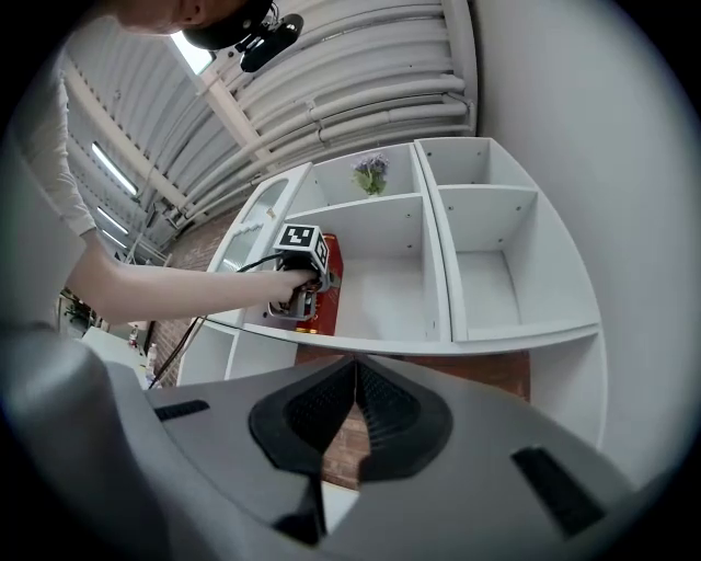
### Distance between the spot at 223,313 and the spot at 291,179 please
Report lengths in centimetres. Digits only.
51.3

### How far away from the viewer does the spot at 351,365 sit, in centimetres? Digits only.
10.0

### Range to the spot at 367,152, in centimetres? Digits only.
51.3

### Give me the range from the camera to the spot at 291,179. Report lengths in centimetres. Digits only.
55.0

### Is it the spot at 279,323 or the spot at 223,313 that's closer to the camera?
spot at 223,313

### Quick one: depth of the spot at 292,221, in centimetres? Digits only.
45.7

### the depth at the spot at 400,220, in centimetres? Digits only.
40.7

